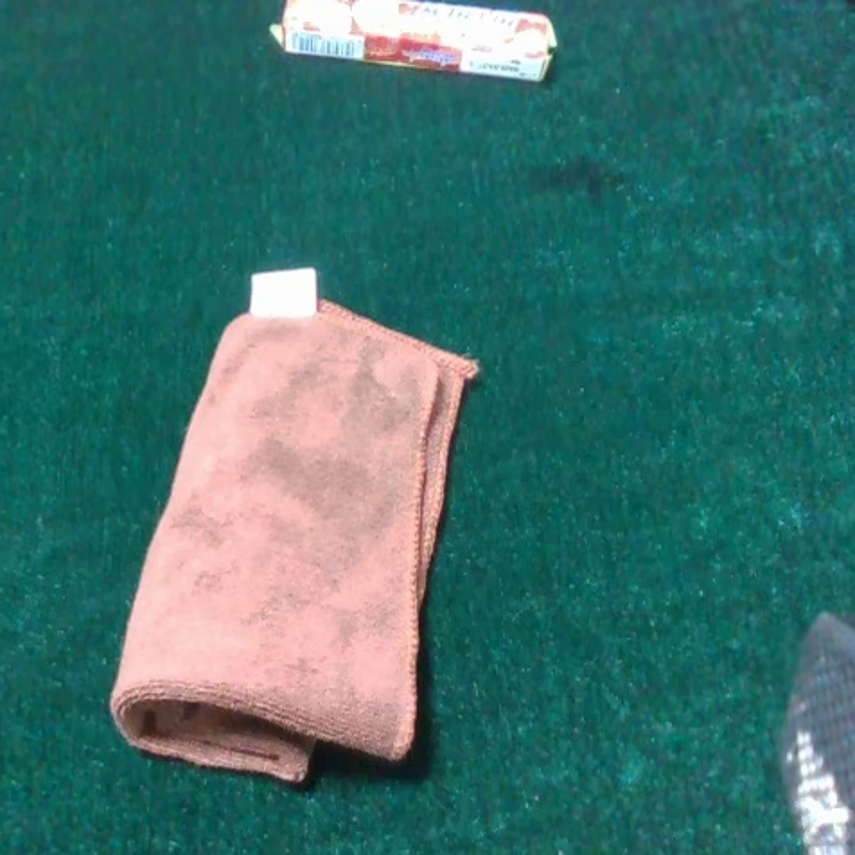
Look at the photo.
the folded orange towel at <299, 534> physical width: 0.096 meters
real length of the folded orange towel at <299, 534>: 0.175 meters
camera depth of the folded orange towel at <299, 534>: 0.374 meters
